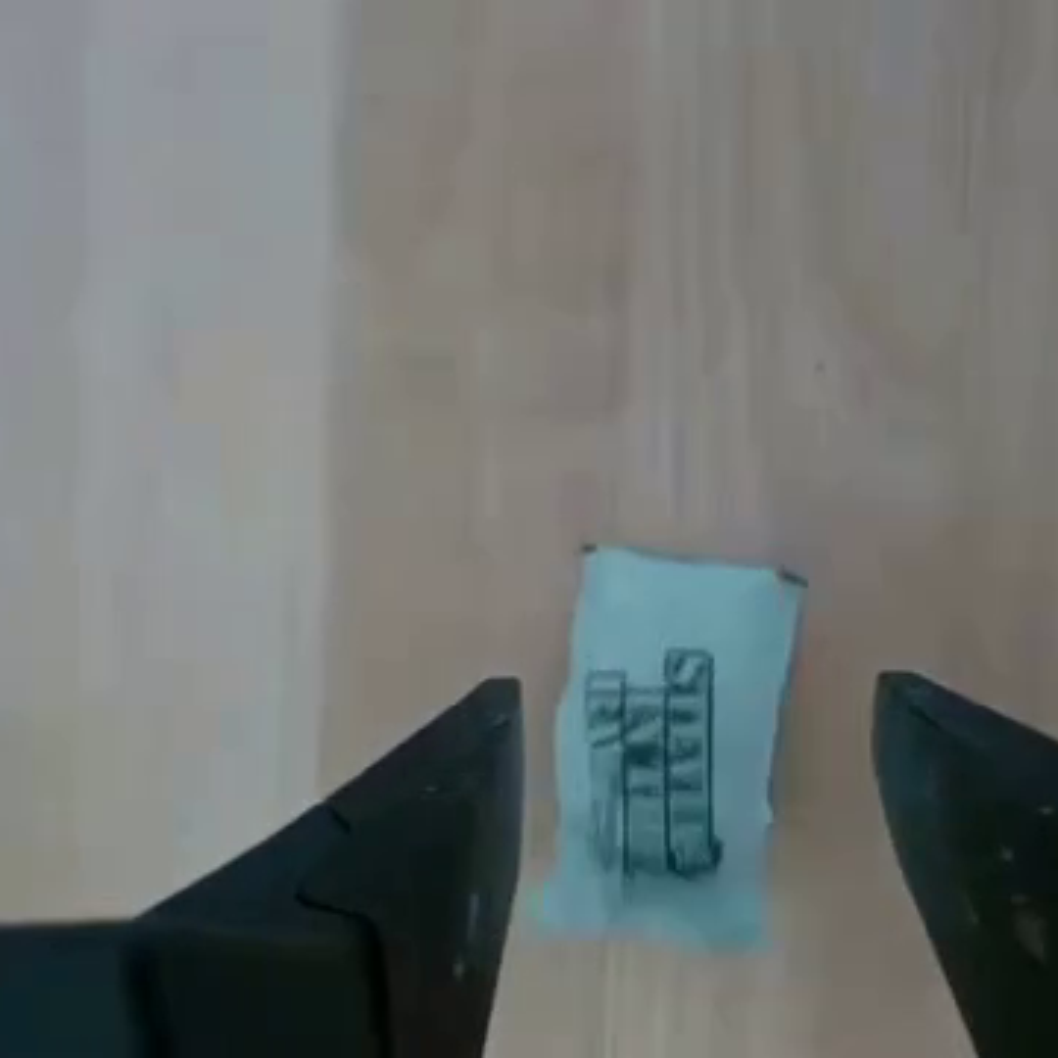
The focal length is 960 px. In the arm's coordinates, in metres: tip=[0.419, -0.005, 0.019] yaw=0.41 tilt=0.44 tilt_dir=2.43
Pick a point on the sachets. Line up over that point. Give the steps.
Sachets: pixel (665, 750)
Going straight down, the gripper lands at: (709, 687)
Gap right in the image ≈ -0.006 m
Gap up in the image ≈ -0.008 m
Image right, in the arm's axes = (cos(yaw), sin(yaw)) = (cos(0.41), sin(0.41)) = (0.917, 0.399)
Image up, in the arm's axes = (-sin(yaw), cos(yaw)) = (-0.399, 0.917)
Move = gap right × image right + gap up × image up = -0.006 × (0.917, 0.399) + (-0.008) × (-0.399, 0.917) = (-0.002, -0.010) m
Target = tip + move = (0.419, -0.005) + (-0.002, -0.010) = (0.417, -0.015) m
Length of the move = √((-0.002)² + (-0.010)²) = 0.010 m
Lined up already (within 0.02 m)? 0.010 < 0.02, so yes
